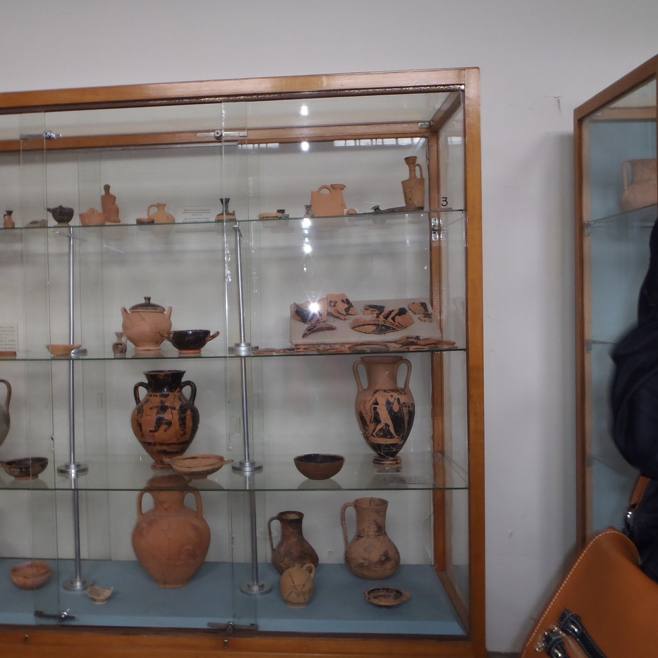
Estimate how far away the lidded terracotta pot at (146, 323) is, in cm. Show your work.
Opposite edges: (146, 296), (146, 351)
Actual size ≈ 16.5 cm
Size in pixels = 351 - 296 = 55 px
Focal length ≈ 650 px
Distance = focal length × actual size / size in pixels = 650 × 16.5 / 55 = 195.0 cm
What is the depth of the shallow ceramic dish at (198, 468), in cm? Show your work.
Opposite edges: (168, 464), (232, 461)
Actual size ≈ 18.9 cm
Size in pixels = √((232 - 168)² + (464 - 461)²) = 64 px
Distance = focal length × actual size / size in pixels = 650 × 18.9 / 64 = 192.0 cm
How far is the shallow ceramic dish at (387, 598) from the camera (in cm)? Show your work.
Opposite edges: (364, 594), (409, 598)
Actual size ≈ 13.2 cm
Size in pixels = √((409 - 364)² + (598 - 594)²) = 45 px
Distance = focal length × actual size / size in pixels = 650 × 13.2 / 45 = 190.7 cm
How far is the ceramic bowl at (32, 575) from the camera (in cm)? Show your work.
Opposite edges: (9, 574), (50, 574)
Actual size ≈ 12.5 cm
Size in pixels = 50 - 9 = 41 px
Distance = focal length × actual size / size in pixels = 650 × 12.5 / 41 = 198.2 cm
